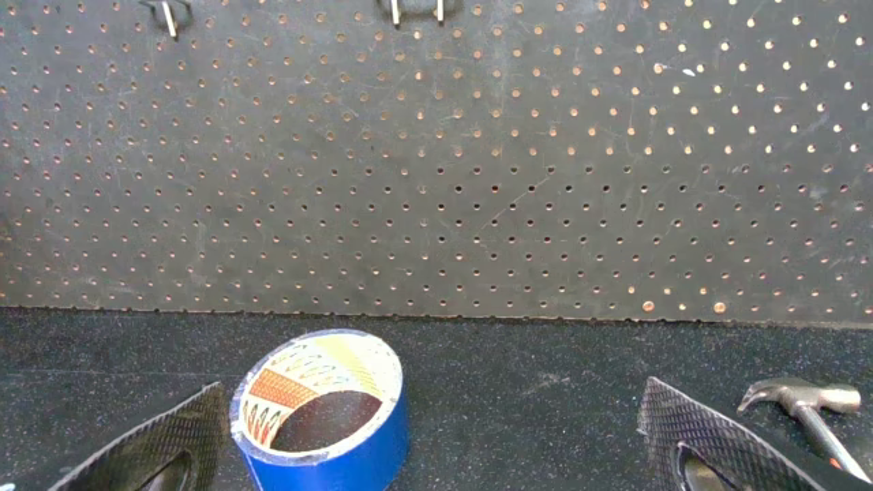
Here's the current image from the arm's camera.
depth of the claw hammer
about 26.1 centimetres
